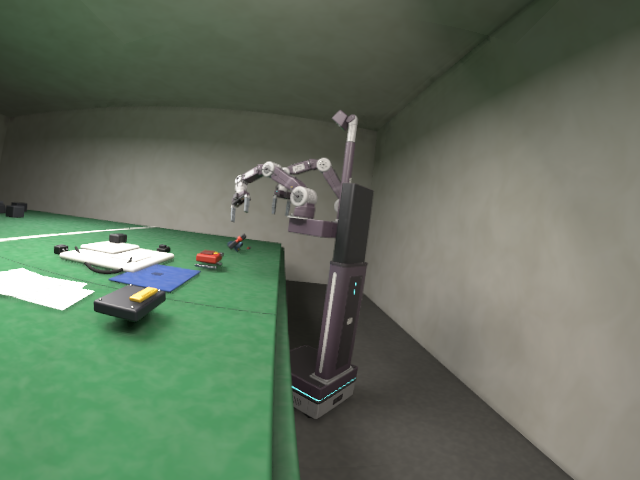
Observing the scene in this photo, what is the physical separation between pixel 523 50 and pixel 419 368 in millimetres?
2688

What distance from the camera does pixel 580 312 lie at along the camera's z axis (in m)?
1.04

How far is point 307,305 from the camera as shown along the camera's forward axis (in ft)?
12.29

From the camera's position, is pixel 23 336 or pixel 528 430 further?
pixel 528 430

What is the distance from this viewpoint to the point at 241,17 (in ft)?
7.10

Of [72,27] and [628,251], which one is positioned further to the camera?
[72,27]

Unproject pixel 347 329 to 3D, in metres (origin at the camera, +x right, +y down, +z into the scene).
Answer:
(0.147, 0.478, 1.494)

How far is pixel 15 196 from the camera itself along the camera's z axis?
4209 mm

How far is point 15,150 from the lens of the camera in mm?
4102

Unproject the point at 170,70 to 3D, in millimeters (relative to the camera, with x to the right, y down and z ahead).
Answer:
(-2117, -2400, 3236)

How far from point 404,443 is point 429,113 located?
3.31m

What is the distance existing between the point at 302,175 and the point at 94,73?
406.5 centimetres

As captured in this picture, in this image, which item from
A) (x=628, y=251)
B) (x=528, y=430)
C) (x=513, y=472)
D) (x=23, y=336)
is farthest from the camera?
(x=528, y=430)

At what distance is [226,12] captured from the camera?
2070 millimetres

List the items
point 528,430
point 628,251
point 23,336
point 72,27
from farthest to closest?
point 72,27
point 528,430
point 628,251
point 23,336

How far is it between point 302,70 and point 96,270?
3.26 m

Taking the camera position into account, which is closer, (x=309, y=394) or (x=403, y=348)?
(x=309, y=394)

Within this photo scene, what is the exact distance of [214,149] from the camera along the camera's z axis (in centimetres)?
487.0

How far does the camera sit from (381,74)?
3074 mm

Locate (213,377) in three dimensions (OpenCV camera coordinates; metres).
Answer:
(-0.232, 0.299, 0.553)

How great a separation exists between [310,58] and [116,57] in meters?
2.66

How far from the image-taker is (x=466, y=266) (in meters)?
2.19

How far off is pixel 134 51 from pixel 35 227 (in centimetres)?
242.7
